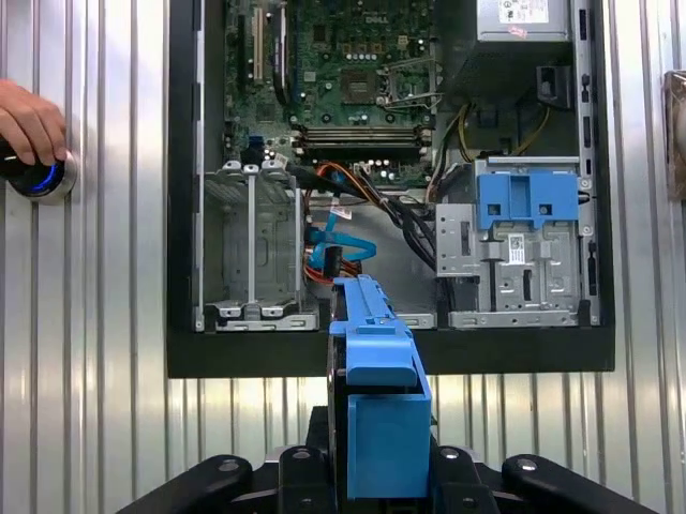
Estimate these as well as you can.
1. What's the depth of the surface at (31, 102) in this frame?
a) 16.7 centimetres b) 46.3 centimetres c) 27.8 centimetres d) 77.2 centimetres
b)
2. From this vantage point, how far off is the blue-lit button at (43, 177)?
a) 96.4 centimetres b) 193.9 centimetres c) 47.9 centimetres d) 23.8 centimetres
c)
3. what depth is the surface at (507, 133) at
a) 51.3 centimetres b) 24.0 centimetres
a)
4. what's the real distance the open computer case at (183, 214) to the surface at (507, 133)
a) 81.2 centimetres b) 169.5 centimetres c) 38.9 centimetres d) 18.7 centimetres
c)
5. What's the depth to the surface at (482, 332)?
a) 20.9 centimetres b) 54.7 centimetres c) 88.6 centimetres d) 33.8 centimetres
d)
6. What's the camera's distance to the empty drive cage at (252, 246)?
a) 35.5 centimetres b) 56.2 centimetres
a)
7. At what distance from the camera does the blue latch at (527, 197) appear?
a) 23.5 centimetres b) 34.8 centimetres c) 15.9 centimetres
b)
